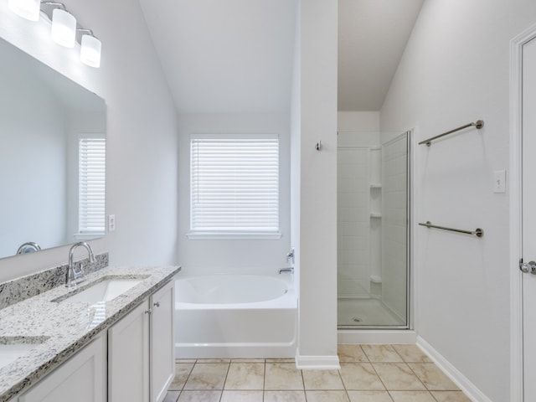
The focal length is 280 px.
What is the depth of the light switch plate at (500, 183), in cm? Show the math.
Edges: (499, 170), (499, 193)
Physical size ≈ 13.2 cm
Size in pixels = 193 − 170 = 23 px
Distance from the camera = focal length × physical size ÷ size in pixels = 280 × 13.2 ÷ 23 = 160.7 cm
